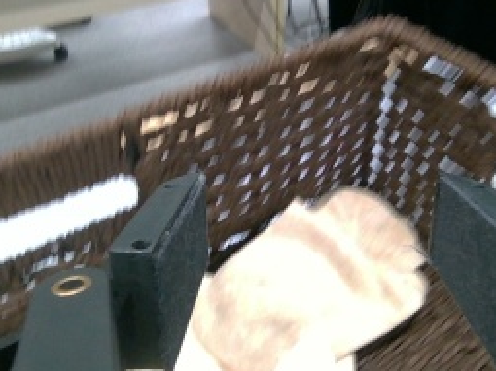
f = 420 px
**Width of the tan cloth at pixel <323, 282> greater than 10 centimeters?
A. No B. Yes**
A

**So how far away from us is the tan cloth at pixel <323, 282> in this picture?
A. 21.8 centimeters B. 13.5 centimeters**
A

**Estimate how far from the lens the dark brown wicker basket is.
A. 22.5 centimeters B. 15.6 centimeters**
A

